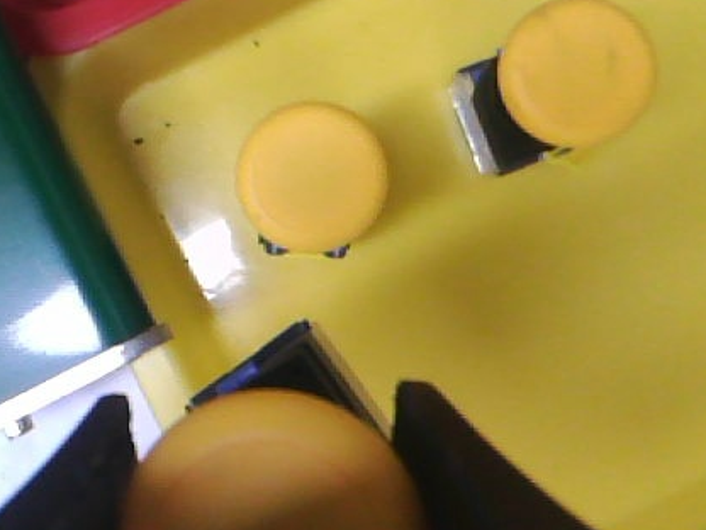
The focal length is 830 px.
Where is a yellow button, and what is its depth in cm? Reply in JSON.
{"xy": [577, 58], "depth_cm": 20.7}
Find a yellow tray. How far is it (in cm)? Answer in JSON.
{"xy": [605, 301], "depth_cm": 27.3}
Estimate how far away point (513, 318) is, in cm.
27.4
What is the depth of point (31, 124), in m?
0.220
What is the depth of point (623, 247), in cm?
27.4
